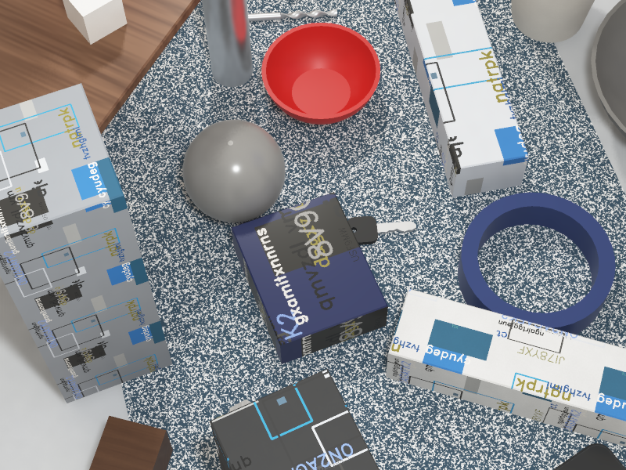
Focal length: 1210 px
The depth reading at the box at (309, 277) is 0.753m.
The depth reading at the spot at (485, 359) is 0.716m.
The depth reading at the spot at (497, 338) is 0.722m.
